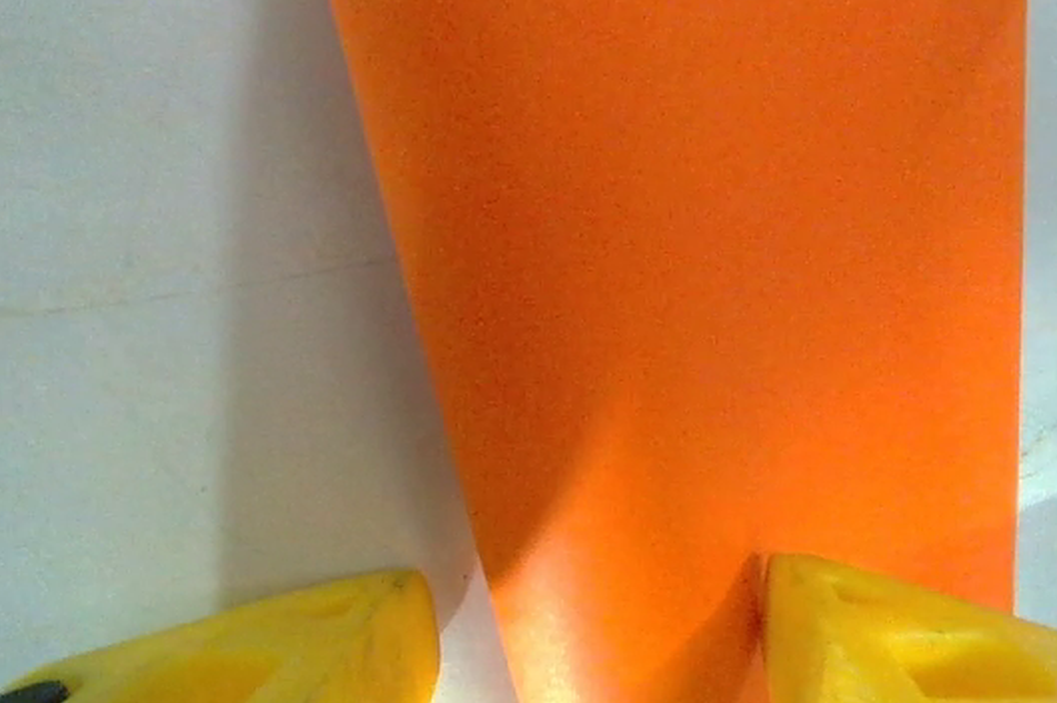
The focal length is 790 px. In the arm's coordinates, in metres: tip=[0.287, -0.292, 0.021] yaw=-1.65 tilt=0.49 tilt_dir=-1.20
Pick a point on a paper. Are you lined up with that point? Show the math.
Paper: pixel (732, 224)
Spot straight below the gripper: (575, 582)
Gap right in the image ≈ 0.022 m
Gap up in the image ≈ 0.042 m
Image right, in the arm's axes = (cos(yaw), sin(yaw)) = (cos(-1.65), sin(-1.65)) = (-0.079, -0.997)
Image up, in the arm's axes = (-sin(yaw), cos(yaw)) = (0.997, -0.079)
Move = gap right × image right + gap up × image up = 0.022 × (-0.079, -0.997) + 0.042 × (0.997, -0.079) = (0.040, -0.025) m
Goal = tip + move = (0.287, -0.292) + (0.040, -0.025) = (0.327, -0.317) m
Length of the move = √(0.040² + (-0.025)²) = 0.047 m
Lined up (within 0.02 m)? 0.047 ≥ 0.02, so no
